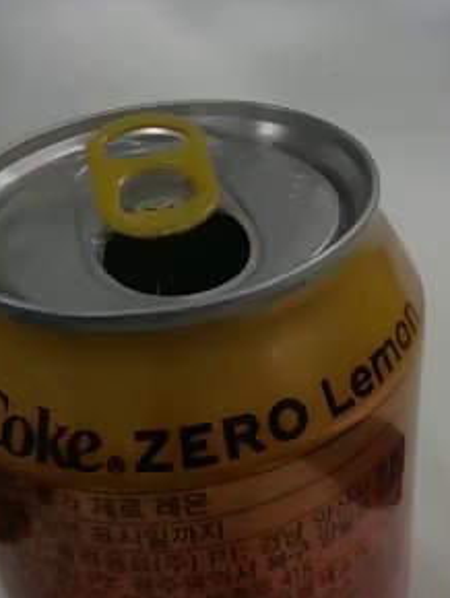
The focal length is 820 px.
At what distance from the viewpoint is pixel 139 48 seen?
1.842 feet

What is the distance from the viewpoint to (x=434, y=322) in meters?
0.282

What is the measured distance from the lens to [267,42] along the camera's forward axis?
1.823 ft

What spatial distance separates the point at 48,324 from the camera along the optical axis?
89mm

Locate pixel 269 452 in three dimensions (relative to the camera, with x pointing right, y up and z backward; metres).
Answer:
(0.005, -0.017, -0.089)

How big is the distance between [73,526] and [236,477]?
0.069ft

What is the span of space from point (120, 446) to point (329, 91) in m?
0.416

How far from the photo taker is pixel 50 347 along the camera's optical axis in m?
0.090

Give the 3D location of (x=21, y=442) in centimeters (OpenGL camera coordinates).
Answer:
(-2.3, -1.6, -9.2)

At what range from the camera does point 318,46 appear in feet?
1.794

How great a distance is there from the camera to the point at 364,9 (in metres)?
0.616

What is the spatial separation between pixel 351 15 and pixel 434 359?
16.34 inches

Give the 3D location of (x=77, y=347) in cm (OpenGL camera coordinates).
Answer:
(-1.6, -0.5, -8.9)

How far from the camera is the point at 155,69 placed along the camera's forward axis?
523mm

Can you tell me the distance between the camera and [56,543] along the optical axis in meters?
0.098

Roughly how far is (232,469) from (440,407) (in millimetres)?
171

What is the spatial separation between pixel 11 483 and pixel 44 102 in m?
0.426
